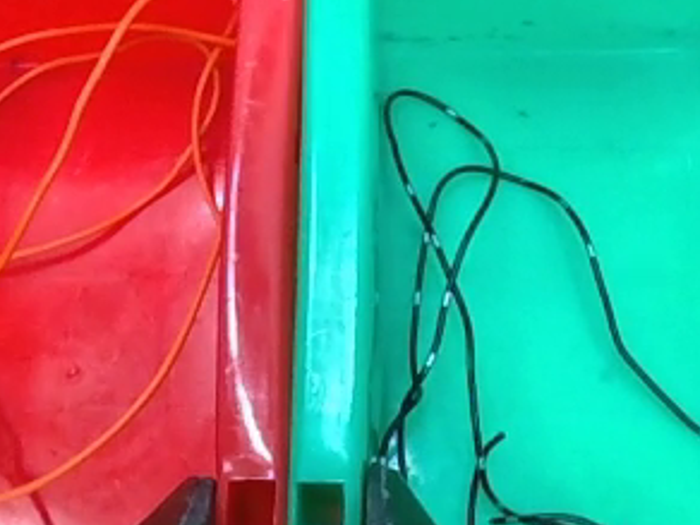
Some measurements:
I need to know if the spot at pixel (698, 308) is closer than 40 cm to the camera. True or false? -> true
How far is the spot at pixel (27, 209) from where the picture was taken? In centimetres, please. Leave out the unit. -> 22.1
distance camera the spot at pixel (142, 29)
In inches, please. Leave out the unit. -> 8.5
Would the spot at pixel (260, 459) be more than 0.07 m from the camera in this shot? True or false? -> true
